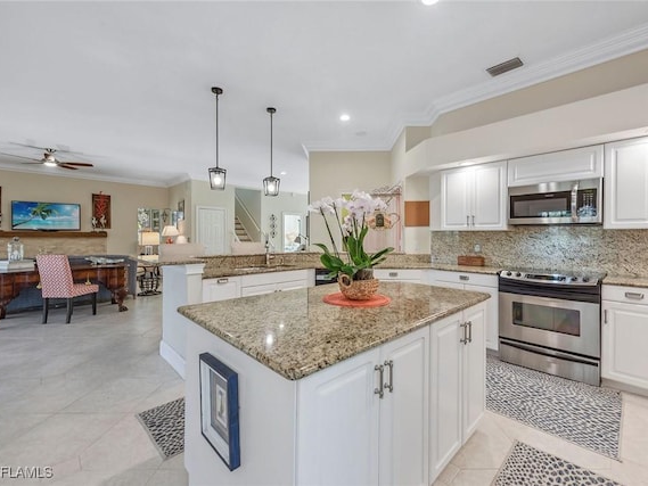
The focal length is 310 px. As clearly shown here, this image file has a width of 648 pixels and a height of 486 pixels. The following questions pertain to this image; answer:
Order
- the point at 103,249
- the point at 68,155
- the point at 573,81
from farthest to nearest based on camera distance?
the point at 103,249
the point at 68,155
the point at 573,81

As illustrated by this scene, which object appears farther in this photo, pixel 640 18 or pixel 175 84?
pixel 175 84

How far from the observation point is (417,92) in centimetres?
339

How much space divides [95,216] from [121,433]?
7.43 m

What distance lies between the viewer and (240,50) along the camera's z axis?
8.77 feet

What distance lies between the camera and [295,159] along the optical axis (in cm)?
634

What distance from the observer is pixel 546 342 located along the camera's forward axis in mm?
2739

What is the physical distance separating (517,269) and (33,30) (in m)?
4.82

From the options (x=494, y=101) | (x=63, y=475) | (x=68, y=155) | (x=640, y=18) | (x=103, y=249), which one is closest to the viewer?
(x=63, y=475)

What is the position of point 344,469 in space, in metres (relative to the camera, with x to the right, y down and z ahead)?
(0.07, 0.78, 1.06)

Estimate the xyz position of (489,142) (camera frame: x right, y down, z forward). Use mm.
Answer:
(1709, -1032, 3103)

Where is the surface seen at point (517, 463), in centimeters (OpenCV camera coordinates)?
(111, 126, 171)

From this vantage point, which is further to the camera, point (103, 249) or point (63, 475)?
point (103, 249)

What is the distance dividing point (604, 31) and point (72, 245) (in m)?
9.86

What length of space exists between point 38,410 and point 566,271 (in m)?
4.70

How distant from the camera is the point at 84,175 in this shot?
7.73m

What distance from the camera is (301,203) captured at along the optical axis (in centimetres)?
1095

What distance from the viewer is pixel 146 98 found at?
11.9 feet

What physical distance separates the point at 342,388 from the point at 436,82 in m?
3.23

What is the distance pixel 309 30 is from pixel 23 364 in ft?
13.7

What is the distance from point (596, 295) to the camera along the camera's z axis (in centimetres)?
246

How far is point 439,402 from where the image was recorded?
150 centimetres

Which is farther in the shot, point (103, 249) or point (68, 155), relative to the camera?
point (103, 249)
